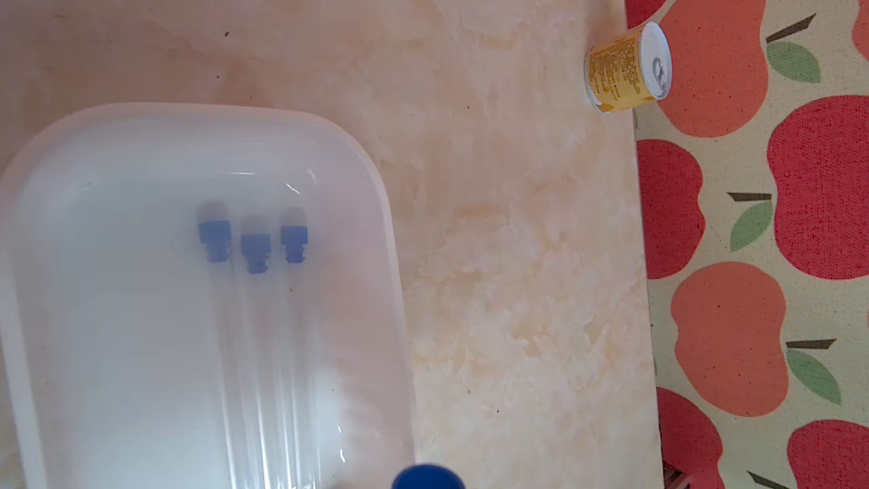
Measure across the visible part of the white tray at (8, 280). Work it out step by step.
Actual size ≈ 16.5 cm
Opposite edges: (13, 415), (408, 363)
Size in the image = √((408 - 13)² + (415 - 363)²) = 398 px
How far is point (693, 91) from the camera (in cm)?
61.1
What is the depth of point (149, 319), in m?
0.231
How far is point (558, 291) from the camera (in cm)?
46.7
